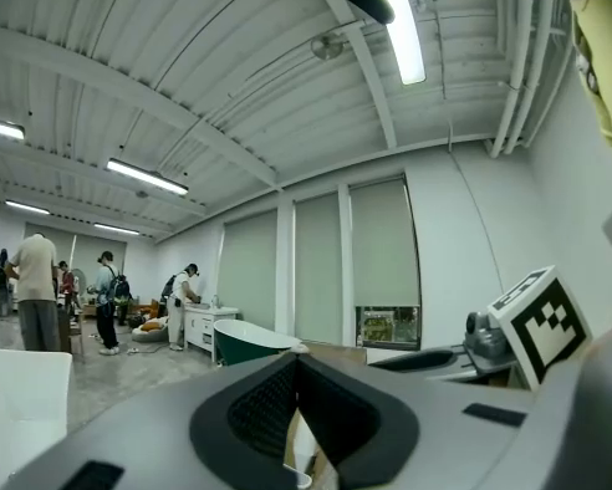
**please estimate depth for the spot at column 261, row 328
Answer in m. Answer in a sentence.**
I'd say 2.53 metres.

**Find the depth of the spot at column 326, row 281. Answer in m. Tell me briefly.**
Around 2.41 metres.

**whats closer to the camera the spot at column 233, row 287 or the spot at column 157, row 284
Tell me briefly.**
Looks like the spot at column 233, row 287.

